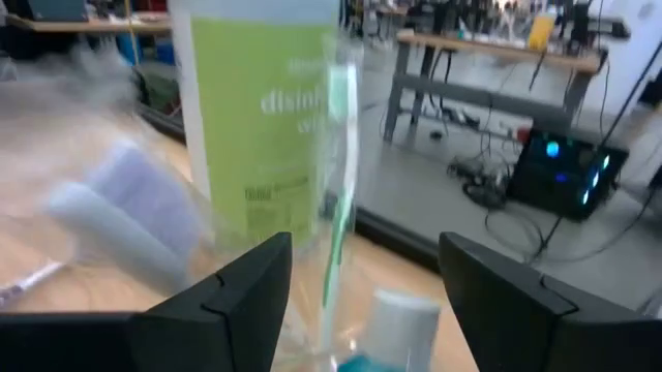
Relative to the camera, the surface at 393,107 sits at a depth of 2.68 m.
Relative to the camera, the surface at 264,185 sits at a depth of 0.23 m.
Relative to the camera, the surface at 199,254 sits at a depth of 0.28 m.
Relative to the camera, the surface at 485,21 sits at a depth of 2.35 m.
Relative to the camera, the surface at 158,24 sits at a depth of 2.01 m.
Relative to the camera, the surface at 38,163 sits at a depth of 0.38 m.
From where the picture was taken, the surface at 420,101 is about 2.82 m away.
